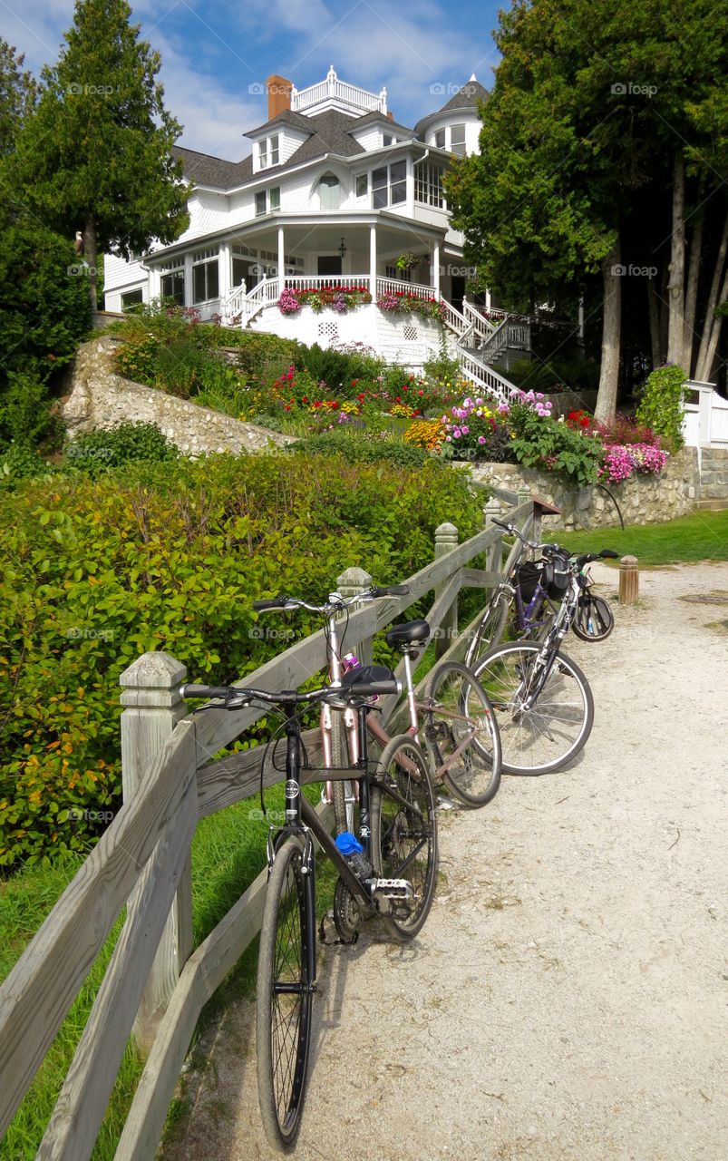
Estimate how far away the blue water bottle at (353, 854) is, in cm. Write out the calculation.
Edge pixels: (339, 832), (371, 878)
Physical span ≈ 20.1 cm
Apparent span = sqrt((371 - 339)^2 + (878 - 832)^2) = 56 px
Focal length ≈ 890 px
Depth = focal length * physical span / apparent span = 890 * 20.1 / 56 = 319.4 cm
